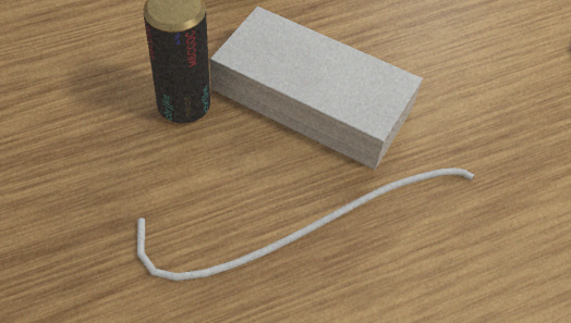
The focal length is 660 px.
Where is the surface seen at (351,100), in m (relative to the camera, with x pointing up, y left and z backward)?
(0.057, -0.061, -0.617)

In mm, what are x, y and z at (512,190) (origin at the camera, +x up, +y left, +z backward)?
(-27, -209, -628)

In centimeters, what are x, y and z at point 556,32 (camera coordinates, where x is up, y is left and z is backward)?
(14.4, -30.0, -75.1)

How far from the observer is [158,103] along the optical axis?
2.083 feet

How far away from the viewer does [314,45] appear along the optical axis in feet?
2.145

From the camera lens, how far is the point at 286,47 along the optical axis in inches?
25.59

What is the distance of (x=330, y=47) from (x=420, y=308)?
26.1cm

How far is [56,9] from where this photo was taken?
726 millimetres

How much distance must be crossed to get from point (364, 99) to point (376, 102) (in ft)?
0.037

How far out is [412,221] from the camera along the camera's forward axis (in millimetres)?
602

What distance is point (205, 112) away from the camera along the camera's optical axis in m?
0.648

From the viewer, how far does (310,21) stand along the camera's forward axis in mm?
738

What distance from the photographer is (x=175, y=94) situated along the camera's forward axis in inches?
23.80

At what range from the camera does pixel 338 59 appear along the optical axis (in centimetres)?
64.5
